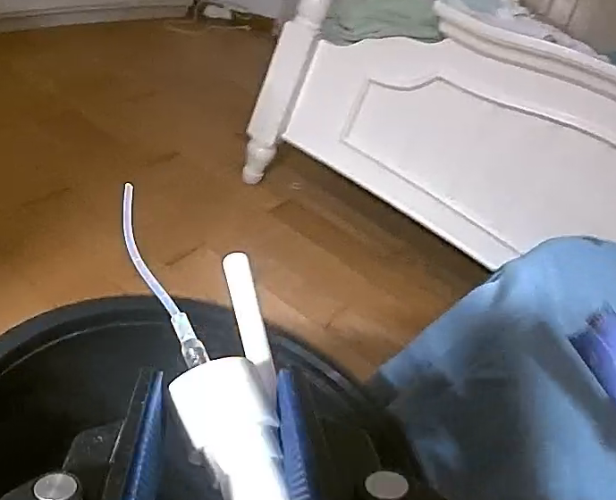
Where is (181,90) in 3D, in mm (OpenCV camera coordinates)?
(-403, -526, 1726)

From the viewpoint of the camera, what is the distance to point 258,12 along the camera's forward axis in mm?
2692

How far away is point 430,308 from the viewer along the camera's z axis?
1.265m

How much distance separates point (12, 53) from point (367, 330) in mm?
1414

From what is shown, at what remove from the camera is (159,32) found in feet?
7.030

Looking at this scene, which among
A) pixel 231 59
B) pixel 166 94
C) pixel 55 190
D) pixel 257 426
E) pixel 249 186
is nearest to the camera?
pixel 257 426

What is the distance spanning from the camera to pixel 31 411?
28.8 centimetres

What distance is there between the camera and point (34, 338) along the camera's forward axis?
272 millimetres

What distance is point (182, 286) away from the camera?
100.8cm

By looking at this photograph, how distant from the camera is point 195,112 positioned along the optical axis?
162.8 cm

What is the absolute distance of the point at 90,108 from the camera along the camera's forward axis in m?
1.419

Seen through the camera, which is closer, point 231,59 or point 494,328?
point 494,328

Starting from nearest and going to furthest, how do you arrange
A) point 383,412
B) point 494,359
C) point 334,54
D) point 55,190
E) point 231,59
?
1. point 494,359
2. point 383,412
3. point 55,190
4. point 334,54
5. point 231,59

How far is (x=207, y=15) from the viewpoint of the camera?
253.8cm

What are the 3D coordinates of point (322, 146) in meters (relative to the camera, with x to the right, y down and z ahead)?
(0.038, -0.250, 1.329)

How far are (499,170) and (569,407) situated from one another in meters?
0.995

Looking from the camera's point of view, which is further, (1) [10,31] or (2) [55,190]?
(1) [10,31]

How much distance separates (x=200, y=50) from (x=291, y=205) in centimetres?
108.0

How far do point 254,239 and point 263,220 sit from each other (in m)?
0.088

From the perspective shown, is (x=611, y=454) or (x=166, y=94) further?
(x=166, y=94)

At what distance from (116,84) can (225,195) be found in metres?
0.618

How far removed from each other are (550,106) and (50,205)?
1.051 metres

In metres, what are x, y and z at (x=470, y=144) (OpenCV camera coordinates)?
(0.360, -0.228, 1.159)
